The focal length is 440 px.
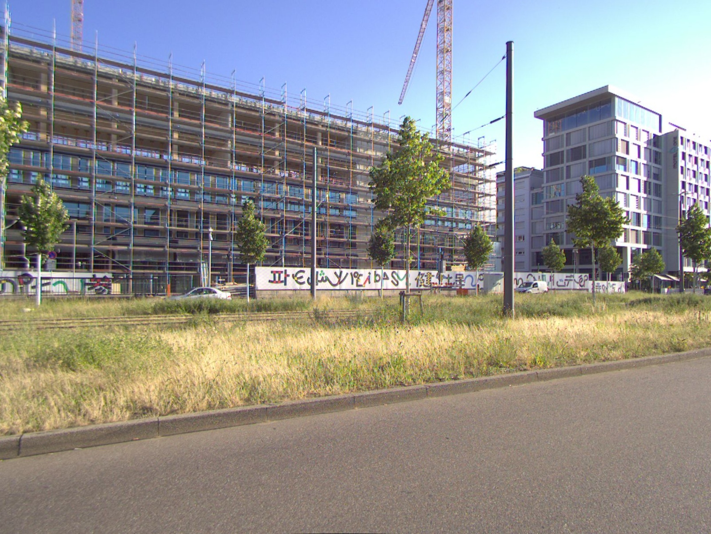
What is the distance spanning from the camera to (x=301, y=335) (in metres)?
9.22

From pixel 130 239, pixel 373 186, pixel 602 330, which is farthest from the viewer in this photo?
pixel 130 239

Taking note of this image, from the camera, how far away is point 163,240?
41640 mm

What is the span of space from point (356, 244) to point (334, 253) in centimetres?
341

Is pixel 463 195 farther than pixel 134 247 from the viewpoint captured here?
Yes

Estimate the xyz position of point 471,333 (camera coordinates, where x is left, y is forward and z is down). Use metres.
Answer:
(-2.42, 9.21, 1.33)

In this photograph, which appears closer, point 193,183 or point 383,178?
point 383,178

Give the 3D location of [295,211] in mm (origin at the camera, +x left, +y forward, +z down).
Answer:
(6652, 48139, -5907)

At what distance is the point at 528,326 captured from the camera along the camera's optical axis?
1047cm

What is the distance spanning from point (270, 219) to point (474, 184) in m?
34.6

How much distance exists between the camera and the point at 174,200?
41.2m

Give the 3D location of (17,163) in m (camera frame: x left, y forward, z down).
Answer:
(28.08, 35.66, -8.23)

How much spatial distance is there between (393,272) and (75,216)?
31085mm

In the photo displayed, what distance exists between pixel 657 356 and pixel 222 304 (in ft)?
55.3

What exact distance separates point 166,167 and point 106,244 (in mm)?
8657

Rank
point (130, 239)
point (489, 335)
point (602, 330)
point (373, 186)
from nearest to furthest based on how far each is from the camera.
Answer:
point (489, 335) → point (602, 330) → point (373, 186) → point (130, 239)

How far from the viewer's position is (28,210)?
19.8m

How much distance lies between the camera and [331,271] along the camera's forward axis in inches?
1756

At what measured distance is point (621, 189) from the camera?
267 ft

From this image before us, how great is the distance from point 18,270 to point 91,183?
9865mm

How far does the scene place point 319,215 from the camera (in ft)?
163

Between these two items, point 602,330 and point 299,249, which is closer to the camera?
point 602,330

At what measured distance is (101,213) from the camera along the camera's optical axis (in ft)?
128
